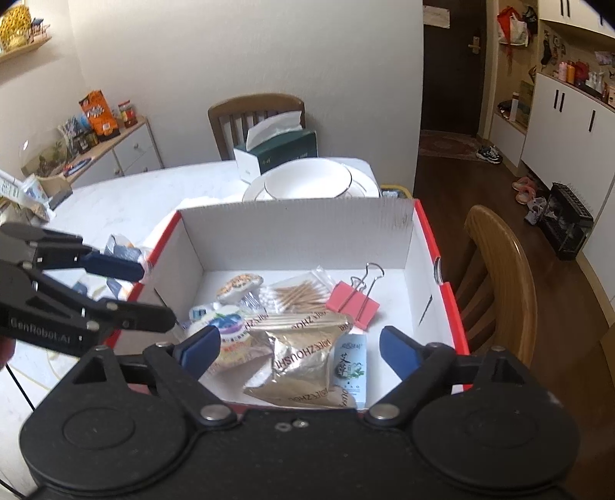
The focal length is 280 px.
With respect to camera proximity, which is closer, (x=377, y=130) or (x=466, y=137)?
(x=377, y=130)

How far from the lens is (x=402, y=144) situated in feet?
3.86

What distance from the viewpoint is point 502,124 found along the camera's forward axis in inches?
75.69

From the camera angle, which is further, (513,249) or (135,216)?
(135,216)

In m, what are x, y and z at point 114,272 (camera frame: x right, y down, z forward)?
(-0.150, 0.008, 0.195)

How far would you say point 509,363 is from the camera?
70mm

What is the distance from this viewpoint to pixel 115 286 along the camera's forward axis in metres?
0.36

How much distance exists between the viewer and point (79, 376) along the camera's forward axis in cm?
6.1

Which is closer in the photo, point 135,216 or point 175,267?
point 175,267

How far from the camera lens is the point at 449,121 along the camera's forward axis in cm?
235.7

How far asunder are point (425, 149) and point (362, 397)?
2.50m

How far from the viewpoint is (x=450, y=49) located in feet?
6.00

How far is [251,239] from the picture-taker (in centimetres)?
34.3

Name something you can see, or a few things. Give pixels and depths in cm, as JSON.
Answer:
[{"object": "small pale-blue sachet", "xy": [352, 369], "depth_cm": 23.9}, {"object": "pink binder clip", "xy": [354, 304], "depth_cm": 29.8}, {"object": "gold foil packet", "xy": [304, 358], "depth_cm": 20.8}]

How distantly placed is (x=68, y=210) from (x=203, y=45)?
85.4 cm

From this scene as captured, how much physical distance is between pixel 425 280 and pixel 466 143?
109.87 inches

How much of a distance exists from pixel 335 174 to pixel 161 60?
3.856 feet

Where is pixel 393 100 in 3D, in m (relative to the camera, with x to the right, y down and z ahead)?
(0.392, -0.686, 1.033)
